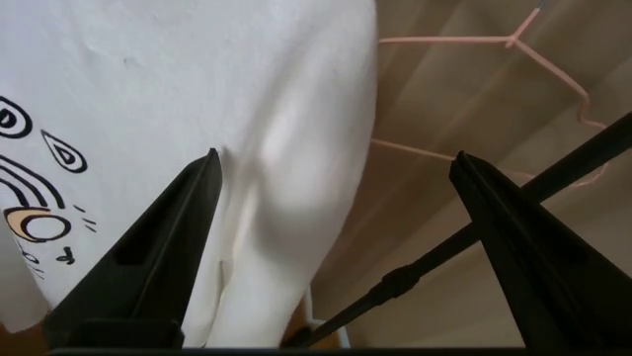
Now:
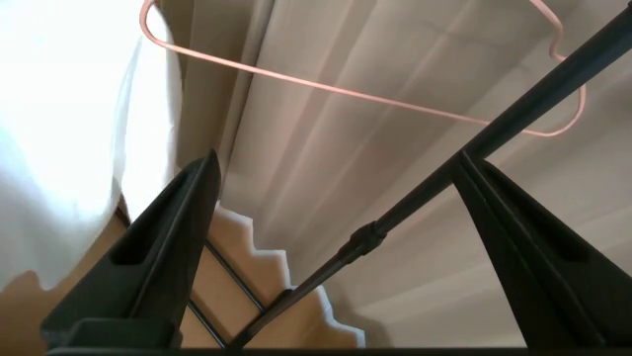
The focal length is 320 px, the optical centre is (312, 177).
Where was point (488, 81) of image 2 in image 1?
[519, 139]
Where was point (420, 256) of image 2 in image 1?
[446, 304]
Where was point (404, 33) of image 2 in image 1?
[439, 90]
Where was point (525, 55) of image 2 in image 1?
[555, 119]
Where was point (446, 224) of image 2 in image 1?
[474, 273]
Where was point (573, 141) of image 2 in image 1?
[604, 202]
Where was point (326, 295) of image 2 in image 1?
[345, 336]
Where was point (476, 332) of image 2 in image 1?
out of view
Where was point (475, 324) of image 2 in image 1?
out of view
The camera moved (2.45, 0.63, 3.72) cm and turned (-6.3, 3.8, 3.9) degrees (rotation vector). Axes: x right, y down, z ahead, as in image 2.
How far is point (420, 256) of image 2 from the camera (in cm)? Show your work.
In image 1: (446, 304)
Lens distortion: small
With the camera's turn undone = (446, 304) rotated by (6.3, -3.8, -3.9) degrees = (424, 254)
Disparity in x = 424 - 420 = 4 px, too small to triangulate
Depth by eye ≈ 71.0 cm
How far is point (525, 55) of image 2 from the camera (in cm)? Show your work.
In image 1: (555, 119)
Lens distortion: small
With the camera's turn undone = (555, 119) rotated by (6.3, -3.8, -3.9) degrees = (524, 70)
Disparity in y = 70 - 55 = 15 px
Pixels from centre = 70 - 177 = -107 px
Depth = (focal length × move down - pixels from centre × move ahead) / disparity = (320 × 0.63 - (-107) × 3.72) / 15 = (201.6 - (-398.04)) / 15 = 599.64 / 15 = 40.0 cm
